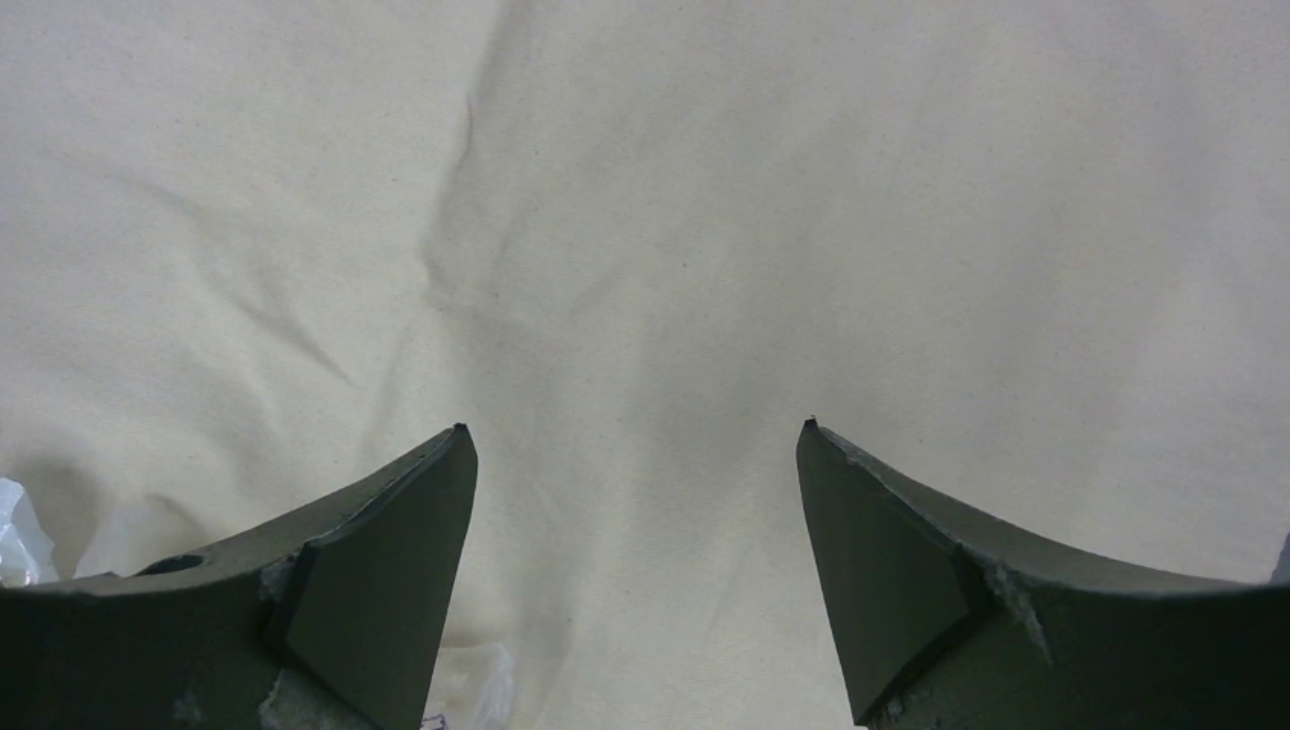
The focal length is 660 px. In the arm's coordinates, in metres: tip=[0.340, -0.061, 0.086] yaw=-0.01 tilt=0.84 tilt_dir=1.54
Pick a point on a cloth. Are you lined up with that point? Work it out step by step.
Cloth: pixel (624, 231)
Where the gripper would land if it went straight down: (630, 405)
Error right in the image ≈ -0.003 m
Error up in the image ≈ 0.059 m
Image right, in the arm's axes = (cos(yaw), sin(yaw)) = (cos(-0.01), sin(-0.01)) = (1.000, -0.010)
Image up, in the arm's axes = (-sin(yaw), cos(yaw)) = (0.010, 1.000)
Move = error right × image right + error up × image up = -0.003 × (1.000, -0.010) + 0.059 × (0.010, 1.000) = (-0.002, 0.059) m
New position = tip + move = (0.340, -0.061) + (-0.002, 0.059) = (0.338, -0.002) m
Distance to move = √((-0.002)² + 0.059²) = 0.059 m
Lined up (within 0.02 m)? 0.059 ≥ 0.02, so no
